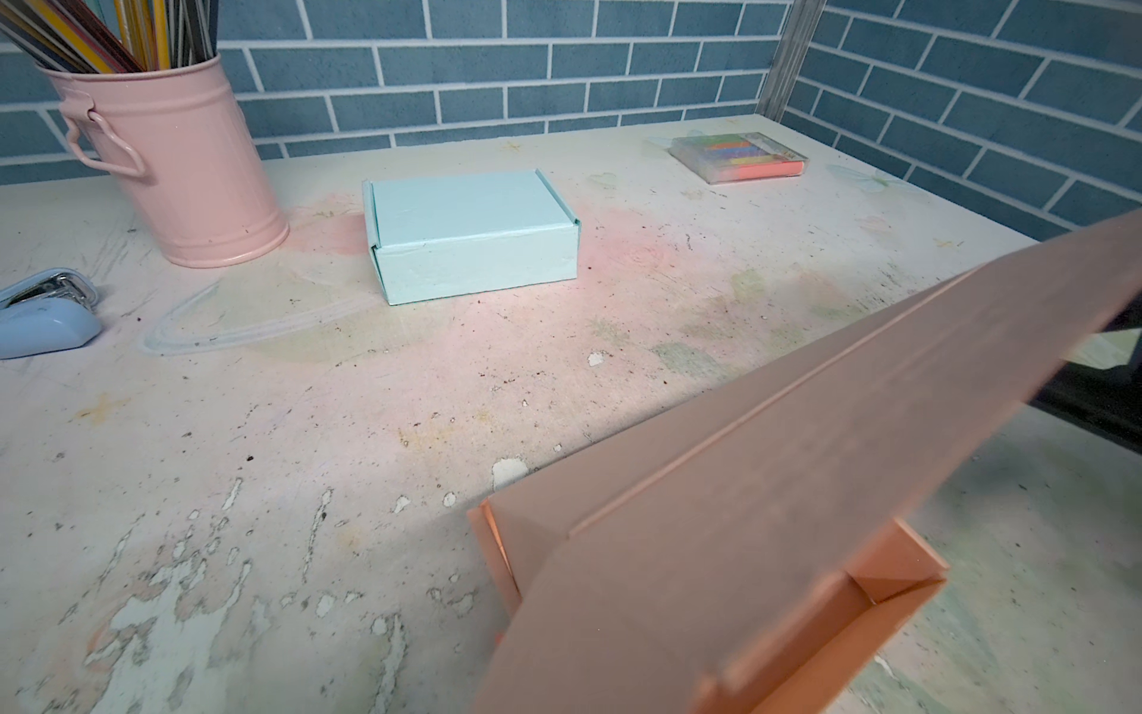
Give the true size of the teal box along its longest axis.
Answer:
15.2 centimetres
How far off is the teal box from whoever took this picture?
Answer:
29.1 centimetres
